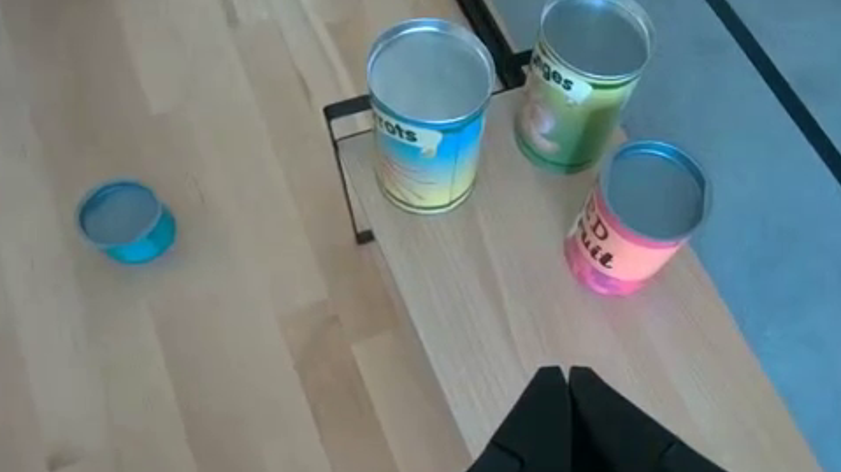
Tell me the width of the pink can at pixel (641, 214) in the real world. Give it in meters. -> It's about 0.056 m across.
